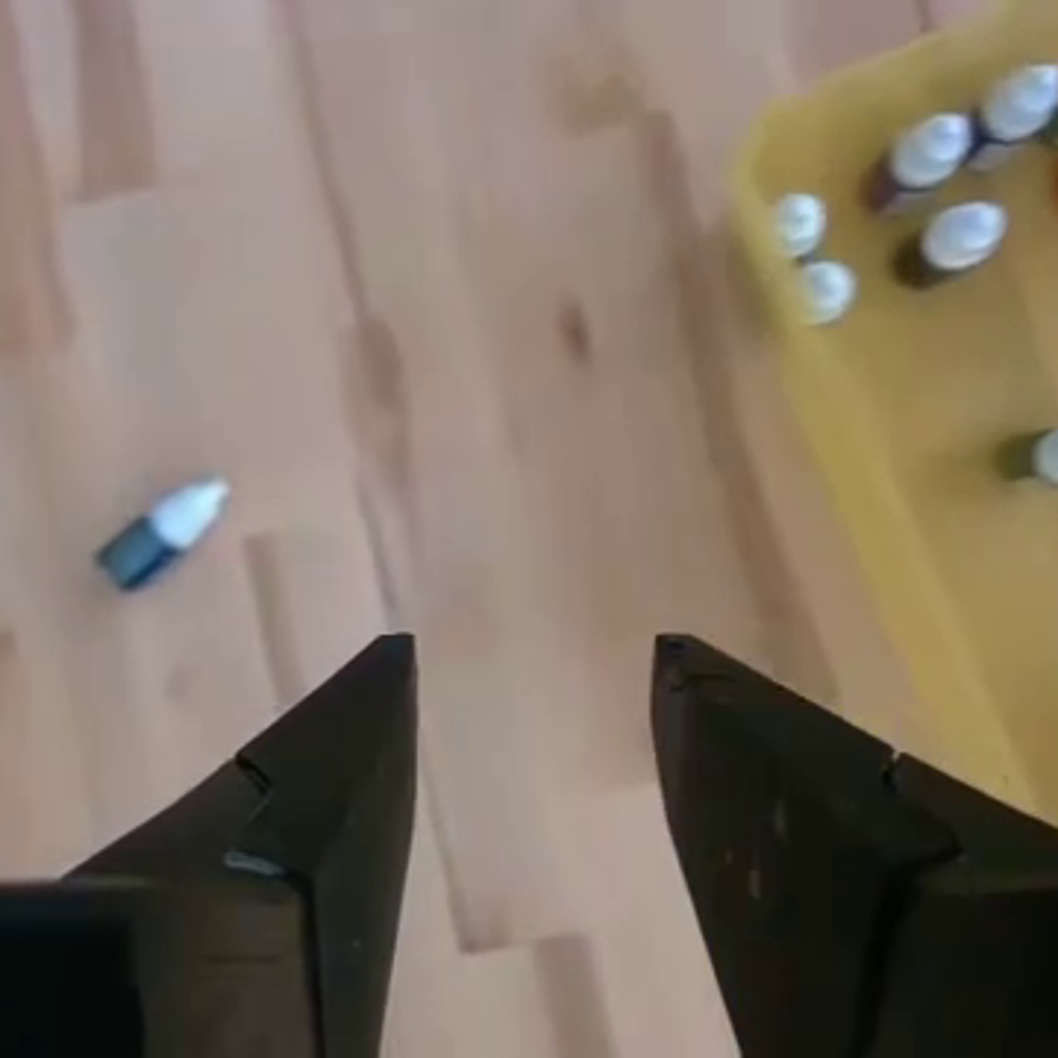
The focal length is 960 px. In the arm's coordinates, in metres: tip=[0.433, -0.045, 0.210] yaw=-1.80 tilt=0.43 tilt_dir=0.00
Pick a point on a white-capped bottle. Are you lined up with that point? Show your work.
White-capped bottle: pixel (1018, 107)
Spot straight below the gripper: (559, 614)
Gap right in the picture: about 0.137 m
Gap up in the picture: about 0.152 m
Picture right, in the arm's axes = (cos(yaw), sin(yaw)) = (cos(-1.80), sin(-1.80)) = (-0.227, -0.974)
Picture up, in the arm's axes = (-sin(yaw), cos(yaw)) = (0.974, -0.227)
Move = gap right * picture right + gap up * picture up = 0.137 * (-0.227, -0.974) + 0.152 * (0.974, -0.227) = (0.117, -0.168) m
Target = tip + move = (0.433, -0.045) + (0.117, -0.168) = (0.550, -0.213) m
Length of the move = sqrt(0.117^2 + (-0.168)^2) = 0.205 m
Lined up (within 0.02 m)? 0.205 >= 0.02, so no
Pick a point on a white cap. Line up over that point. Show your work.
White cap: pixel (933, 145)
Spot straight below the gripper: (559, 614)
Gap right in the picture: about 0.110 m
Gap up in the picture: about 0.140 m
Picture right, in the arm's axes = (cos(yaw), sin(yaw)) = (cos(-1.80), sin(-1.80)) = (-0.227, -0.974)
Picture up, in the arm's axes = (-sin(yaw), cos(yaw)) = (0.974, -0.227)
Move = gap right * picture right + gap up * picture up = 0.110 * (-0.227, -0.974) + 0.140 * (0.974, -0.227) = (0.111, -0.139) m
Target = tip + move = (0.433, -0.045) + (0.111, -0.139) = (0.544, -0.184) m
Length of the move = sqrt(0.111^2 + (-0.139)^2) = 0.178 m
Lined up before moving (within 0.02 m)? 0.178 >= 0.02, so no
